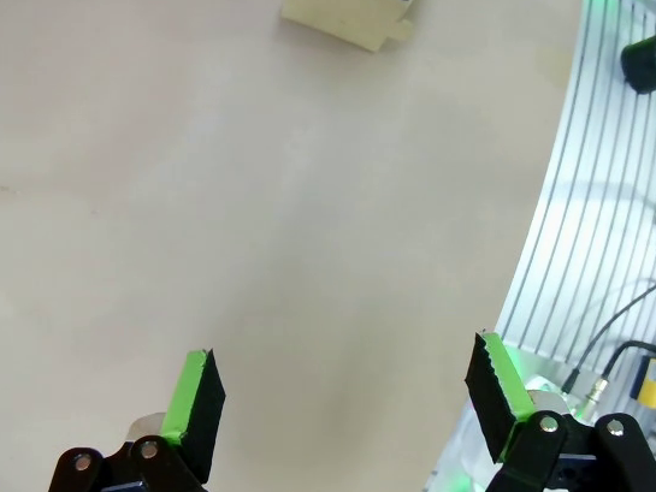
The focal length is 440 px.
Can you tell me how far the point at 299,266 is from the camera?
1.094 ft

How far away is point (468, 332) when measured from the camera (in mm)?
355

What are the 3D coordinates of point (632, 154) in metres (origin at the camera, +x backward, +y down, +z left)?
(-0.528, -0.135, -0.452)

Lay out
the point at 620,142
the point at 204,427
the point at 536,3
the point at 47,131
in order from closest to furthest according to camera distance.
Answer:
the point at 204,427
the point at 47,131
the point at 536,3
the point at 620,142

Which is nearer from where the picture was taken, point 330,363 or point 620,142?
point 330,363

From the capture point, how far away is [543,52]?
0.350m

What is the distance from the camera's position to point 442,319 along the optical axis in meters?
0.351

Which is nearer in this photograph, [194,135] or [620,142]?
[194,135]

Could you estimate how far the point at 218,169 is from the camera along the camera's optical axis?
322mm

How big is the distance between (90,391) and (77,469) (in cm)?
28.4

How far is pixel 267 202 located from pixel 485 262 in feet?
0.612

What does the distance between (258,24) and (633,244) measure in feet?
1.899

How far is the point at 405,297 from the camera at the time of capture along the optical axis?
34.6 cm

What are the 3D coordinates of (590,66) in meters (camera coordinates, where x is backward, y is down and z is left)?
(-0.506, -0.254, -0.374)

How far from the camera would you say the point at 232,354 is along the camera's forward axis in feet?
1.085

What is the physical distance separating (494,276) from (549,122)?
0.498 feet

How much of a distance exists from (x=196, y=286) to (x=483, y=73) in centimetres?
29.8

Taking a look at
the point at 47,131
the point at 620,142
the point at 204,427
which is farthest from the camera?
the point at 620,142

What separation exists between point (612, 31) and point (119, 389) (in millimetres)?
773

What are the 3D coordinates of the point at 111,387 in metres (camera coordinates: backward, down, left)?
(-0.320, 0.118, 0.180)

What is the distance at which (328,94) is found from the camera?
0.328 meters

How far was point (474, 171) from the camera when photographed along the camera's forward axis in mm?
347
